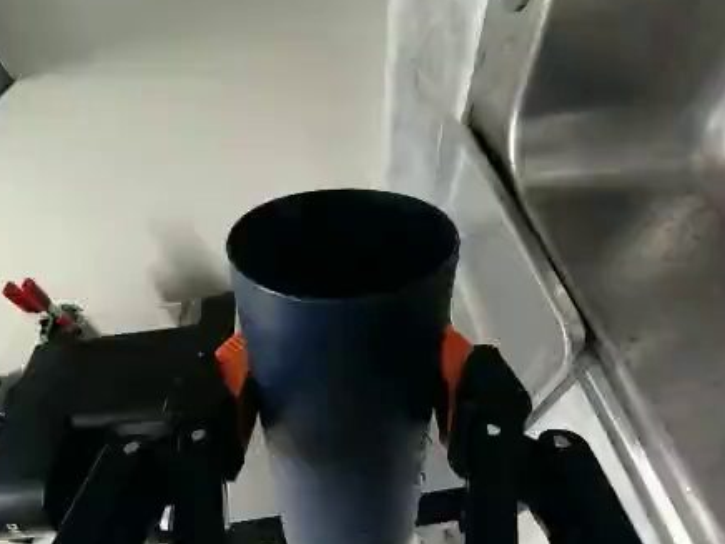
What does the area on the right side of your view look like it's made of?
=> Shiny grey metal
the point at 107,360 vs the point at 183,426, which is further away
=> the point at 107,360
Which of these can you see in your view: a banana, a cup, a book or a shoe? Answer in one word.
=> Cup
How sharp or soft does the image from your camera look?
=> Slightly soft and blurry
